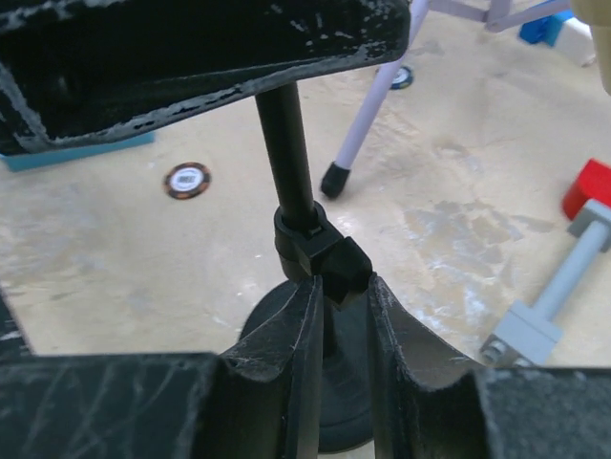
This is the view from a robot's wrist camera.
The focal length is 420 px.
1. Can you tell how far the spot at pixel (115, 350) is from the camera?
Roughly 29.1 centimetres
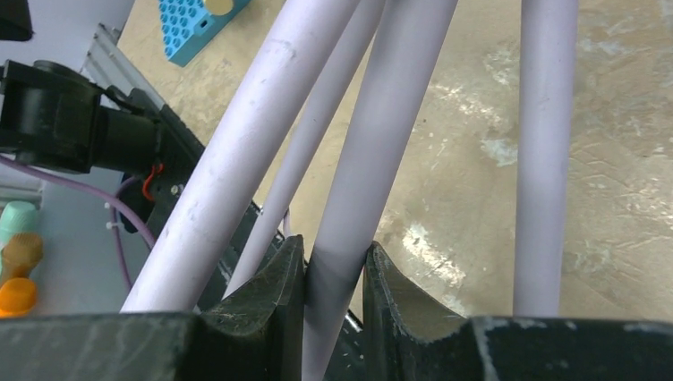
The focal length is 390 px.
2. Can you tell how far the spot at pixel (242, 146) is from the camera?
Roughly 7.9 centimetres
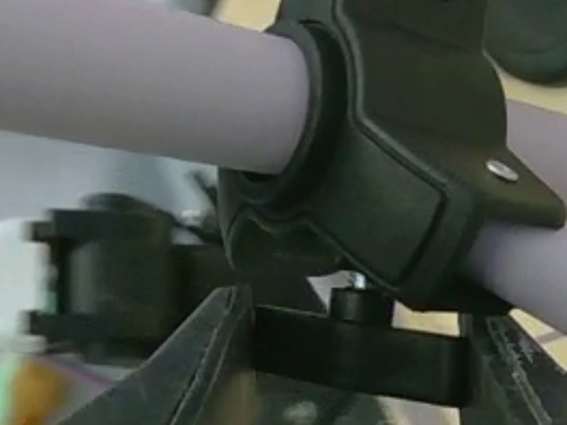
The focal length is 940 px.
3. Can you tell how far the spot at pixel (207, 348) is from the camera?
Roughly 11.3 centimetres
